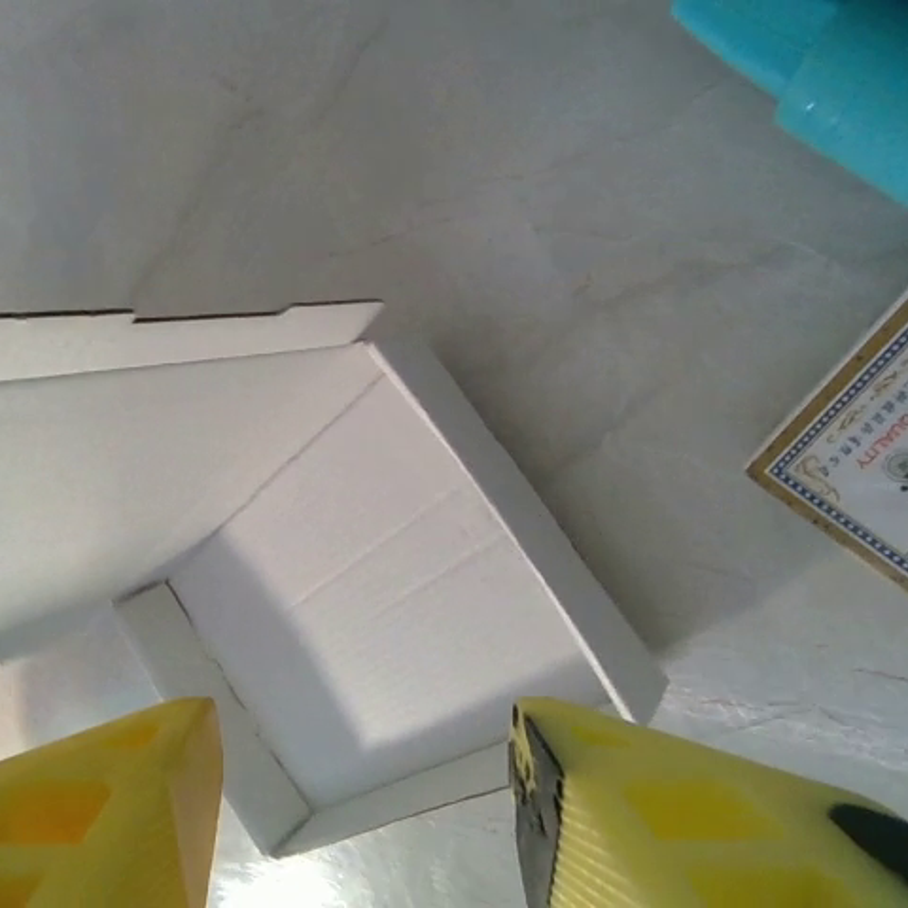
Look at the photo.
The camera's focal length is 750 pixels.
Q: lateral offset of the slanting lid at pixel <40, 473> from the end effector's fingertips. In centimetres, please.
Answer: Estimate: 7.6 centimetres to the left.
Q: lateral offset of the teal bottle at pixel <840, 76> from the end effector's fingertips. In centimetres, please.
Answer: Estimate: 9.4 centimetres to the right.
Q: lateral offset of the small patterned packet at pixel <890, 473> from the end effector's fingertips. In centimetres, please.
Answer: Estimate: 11.8 centimetres to the right.
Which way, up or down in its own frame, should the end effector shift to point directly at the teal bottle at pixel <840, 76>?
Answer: Go up.
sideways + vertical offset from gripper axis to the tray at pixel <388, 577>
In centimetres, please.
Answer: You'd move 1.2 centimetres to the right and 9.1 centimetres down.
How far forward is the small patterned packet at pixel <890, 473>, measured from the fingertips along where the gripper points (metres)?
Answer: Still 0.078 metres.
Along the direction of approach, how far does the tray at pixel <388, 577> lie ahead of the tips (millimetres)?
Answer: Roughly 162 millimetres.
